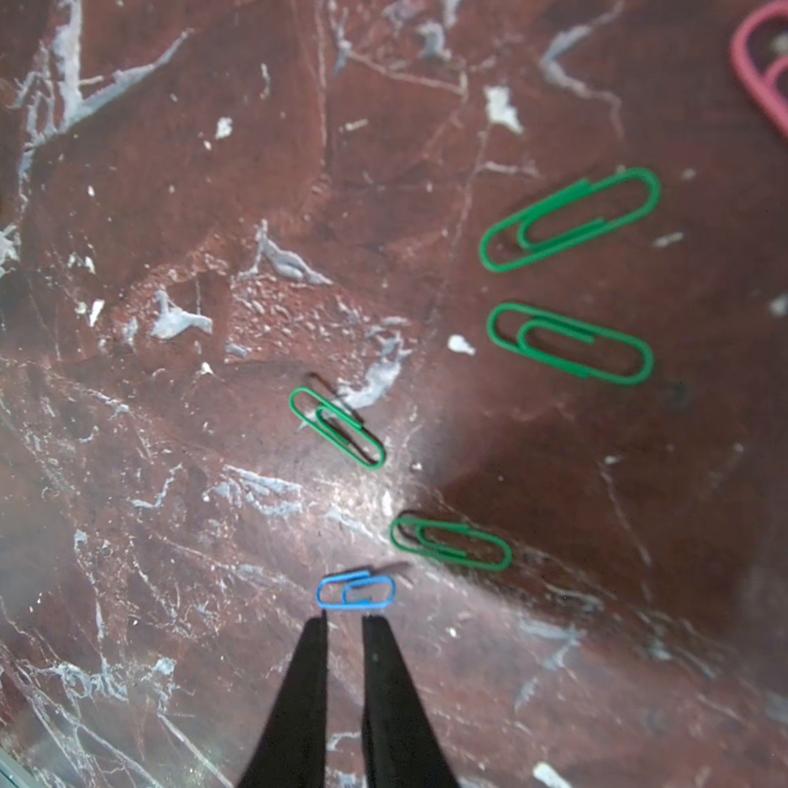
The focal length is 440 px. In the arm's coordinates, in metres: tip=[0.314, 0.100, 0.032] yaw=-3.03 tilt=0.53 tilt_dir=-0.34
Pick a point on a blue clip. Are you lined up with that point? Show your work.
Blue clip: at (360, 578)
Where the gripper would land: (389, 574)
Gap right in the image ~ -0.009 m
Gap up in the image ~ -0.004 m
Image right, in the arm's axes = (cos(yaw), sin(yaw)) = (cos(-3.03), sin(-3.03)) = (-0.994, -0.111)
Image up, in the arm's axes = (-sin(yaw), cos(yaw)) = (0.111, -0.994)
Move = gap right * image right + gap up * image up = -0.009 * (-0.994, -0.111) + (-0.004) * (0.111, -0.994) = (0.009, 0.005) m
New position = tip + move = (0.314, 0.100) + (0.009, 0.005) = (0.323, 0.105) m
Distance to move = sqrt(0.009**2 + 0.005**2) = 0.010 m
Lined up (within 0.02 m)? 0.010 < 0.02, so yes
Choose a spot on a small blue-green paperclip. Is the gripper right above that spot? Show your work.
Small blue-green paperclip: at (547, 321)
Where the gripper would land: (389, 574)
Gap right in the image ~ 0.032 m
Gap up in the image ~ 0.064 m
Image right, in the arm's axes = (cos(yaw), sin(yaw)) = (cos(-3.03), sin(-3.03)) = (-0.994, -0.111)
Image up, in the arm's axes = (-sin(yaw), cos(yaw)) = (0.111, -0.994)
Move = gap right * image right + gap up * image up = 0.032 * (-0.994, -0.111) + 0.064 * (0.111, -0.994) = (-0.025, -0.067) m
New position = tip + move = (0.314, 0.100) + (-0.025, -0.067) = (0.289, 0.033) m
Distance to move = sqrt((-0.025)**2 + (-0.067)**2) = 0.072 m
Lined up (within 0.02 m)? 0.072 >= 0.02, so no
